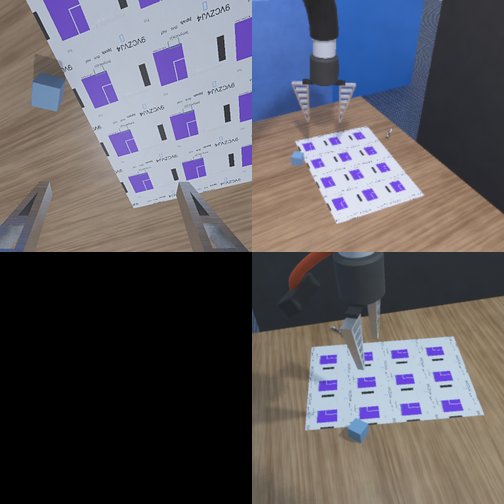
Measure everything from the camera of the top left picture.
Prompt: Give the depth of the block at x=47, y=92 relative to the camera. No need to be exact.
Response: 18 centimeters.

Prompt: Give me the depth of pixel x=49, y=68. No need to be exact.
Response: 19 centimeters.

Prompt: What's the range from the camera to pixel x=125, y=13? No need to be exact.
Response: 17 centimeters.

